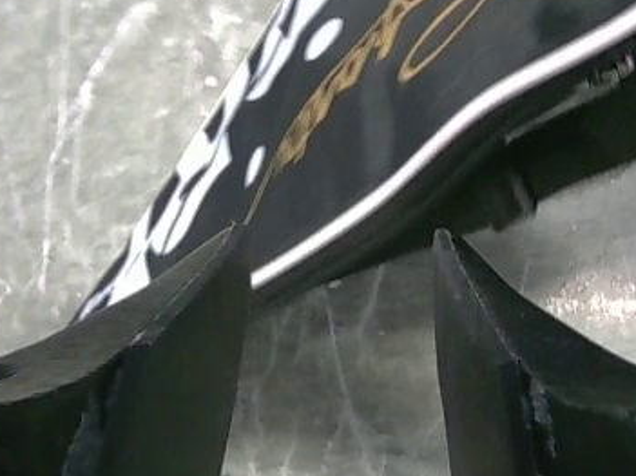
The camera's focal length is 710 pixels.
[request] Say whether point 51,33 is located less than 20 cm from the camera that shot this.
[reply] no
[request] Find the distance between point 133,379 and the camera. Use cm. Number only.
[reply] 8.3
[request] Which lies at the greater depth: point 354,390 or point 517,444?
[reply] point 354,390
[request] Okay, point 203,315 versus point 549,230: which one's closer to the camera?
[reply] point 203,315
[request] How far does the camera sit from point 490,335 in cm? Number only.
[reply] 9.1
